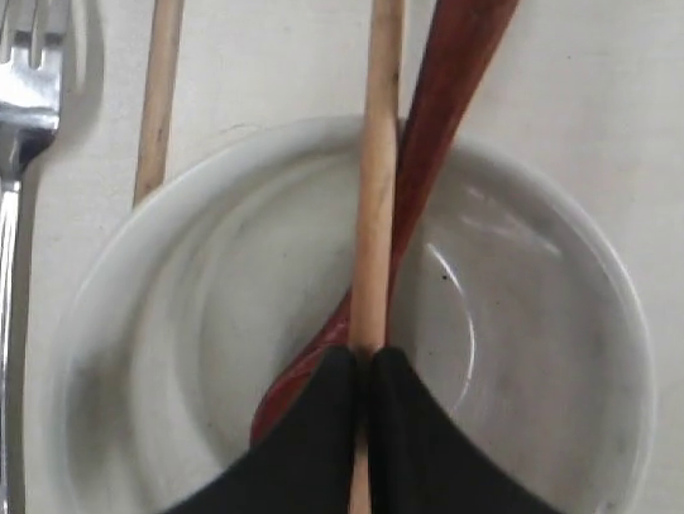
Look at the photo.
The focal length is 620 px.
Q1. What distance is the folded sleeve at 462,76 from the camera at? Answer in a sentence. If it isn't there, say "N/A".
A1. N/A

Q2. Find out if the brown spoon at 448,98 is farther than 3 in from the camera
Yes or no? If it isn't there, say "N/A".
A2. Yes

Q3. Tell me how far into the scene point 205,310 sits, measured from the camera. Answer in a sentence.
A3. In this image, the depth of point 205,310 is roughly 6.7 in.

Q4. Find the pale bowl. Give the pixel, then the depth in inches. If it isn't there, say "N/A".
A4. 539,338, 6.4 in

Q5. Where in the image do you see a wooden chopstick, and how far from the camera (in inches)? If it isn't there, say "N/A".
A5. 377,147, 4.6 in

